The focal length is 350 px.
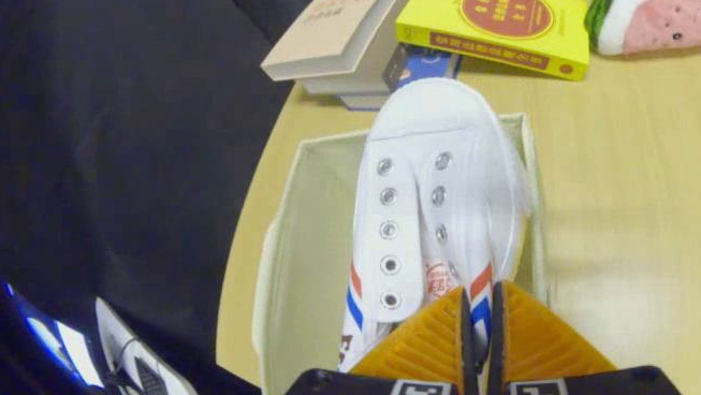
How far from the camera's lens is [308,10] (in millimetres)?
534

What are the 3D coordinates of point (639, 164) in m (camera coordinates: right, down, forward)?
(0.310, -0.032, 0.280)

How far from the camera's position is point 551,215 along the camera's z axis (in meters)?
0.317

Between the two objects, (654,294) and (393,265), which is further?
(654,294)

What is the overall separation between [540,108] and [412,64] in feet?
0.632

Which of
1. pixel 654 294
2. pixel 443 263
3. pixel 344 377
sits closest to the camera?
pixel 344 377

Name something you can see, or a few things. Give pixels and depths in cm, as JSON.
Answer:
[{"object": "yellow book", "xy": [501, 22], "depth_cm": 36.4}]

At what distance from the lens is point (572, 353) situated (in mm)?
80

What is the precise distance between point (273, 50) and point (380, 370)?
0.539 meters

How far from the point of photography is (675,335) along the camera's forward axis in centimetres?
19.2

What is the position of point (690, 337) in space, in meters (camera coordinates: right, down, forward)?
(0.285, 0.179, 0.180)

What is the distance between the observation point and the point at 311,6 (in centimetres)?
53.6

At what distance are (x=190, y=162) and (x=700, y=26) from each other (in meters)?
1.038

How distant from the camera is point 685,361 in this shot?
172mm

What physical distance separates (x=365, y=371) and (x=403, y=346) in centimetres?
1.8

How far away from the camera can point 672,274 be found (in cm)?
21.8

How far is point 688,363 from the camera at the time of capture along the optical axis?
16.9 centimetres

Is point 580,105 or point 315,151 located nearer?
point 315,151
